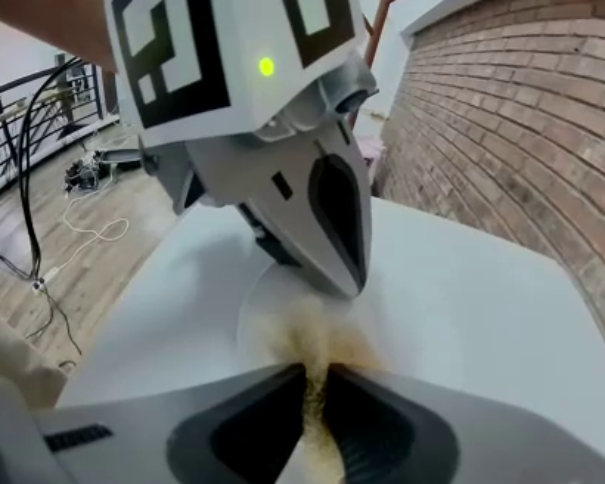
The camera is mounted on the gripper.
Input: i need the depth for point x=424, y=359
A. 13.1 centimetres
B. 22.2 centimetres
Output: A
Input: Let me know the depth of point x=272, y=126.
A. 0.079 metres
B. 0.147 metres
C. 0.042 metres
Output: A
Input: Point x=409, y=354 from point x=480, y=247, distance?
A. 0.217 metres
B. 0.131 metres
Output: A
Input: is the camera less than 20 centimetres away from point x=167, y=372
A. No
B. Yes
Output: B
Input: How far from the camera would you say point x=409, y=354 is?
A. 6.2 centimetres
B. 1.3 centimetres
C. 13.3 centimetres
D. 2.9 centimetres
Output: C
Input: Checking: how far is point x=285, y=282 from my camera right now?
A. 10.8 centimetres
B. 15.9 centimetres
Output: B
